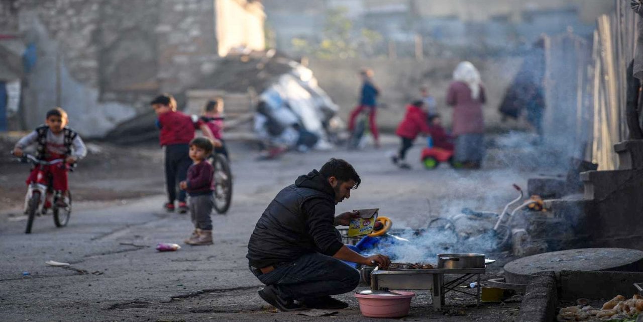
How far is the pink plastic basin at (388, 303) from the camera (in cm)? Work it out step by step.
Endpoints: (354, 295), (414, 296)
Physical span ≈ 37.5 cm
Span in pixels = √((414 − 354)² + (296 − 295)²) = 60 px
Focal length ≈ 1720 px
Distance = focal length × physical span / span in pixels = 1720 × 37.5 / 60 = 1075.0 cm
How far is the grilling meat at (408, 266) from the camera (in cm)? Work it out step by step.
Endpoints: (388, 266), (433, 266)
Physical span ≈ 30.3 cm
Span in pixels = 433 − 388 = 45 px
Distance = focal length × physical span / span in pixels = 1720 × 30.3 / 45 = 1158.1 cm
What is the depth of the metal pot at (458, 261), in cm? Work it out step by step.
Endpoints: (437, 261), (485, 261)
Physical span ≈ 30.9 cm
Span in pixels = 485 − 437 = 48 px
Distance = focal length × physical span / span in pixels = 1720 × 30.9 / 48 = 1107.2 cm
